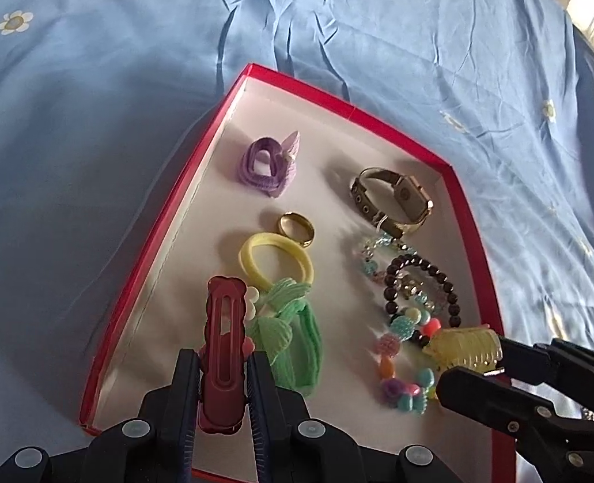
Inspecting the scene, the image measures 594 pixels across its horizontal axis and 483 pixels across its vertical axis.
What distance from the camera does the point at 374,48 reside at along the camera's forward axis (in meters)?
0.446

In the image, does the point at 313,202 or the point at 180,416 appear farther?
the point at 313,202

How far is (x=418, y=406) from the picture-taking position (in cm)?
16.5

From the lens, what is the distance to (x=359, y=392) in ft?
0.520

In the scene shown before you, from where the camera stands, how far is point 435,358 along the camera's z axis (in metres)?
0.151

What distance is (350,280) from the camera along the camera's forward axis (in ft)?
0.656

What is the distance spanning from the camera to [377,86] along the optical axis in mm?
413

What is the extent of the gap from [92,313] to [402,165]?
28.2cm

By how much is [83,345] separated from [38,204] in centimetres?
8.9

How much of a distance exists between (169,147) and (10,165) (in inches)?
4.23

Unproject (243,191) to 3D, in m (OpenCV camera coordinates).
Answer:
(-0.031, -0.030, 0.205)

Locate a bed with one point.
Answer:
[64,83]

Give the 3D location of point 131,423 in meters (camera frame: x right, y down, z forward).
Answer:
(-0.038, 0.044, 0.070)

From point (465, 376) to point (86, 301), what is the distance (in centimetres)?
16.4

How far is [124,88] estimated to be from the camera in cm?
25.2

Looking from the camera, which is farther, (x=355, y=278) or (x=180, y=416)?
(x=355, y=278)

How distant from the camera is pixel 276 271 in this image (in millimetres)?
179

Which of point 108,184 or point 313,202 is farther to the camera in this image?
point 313,202
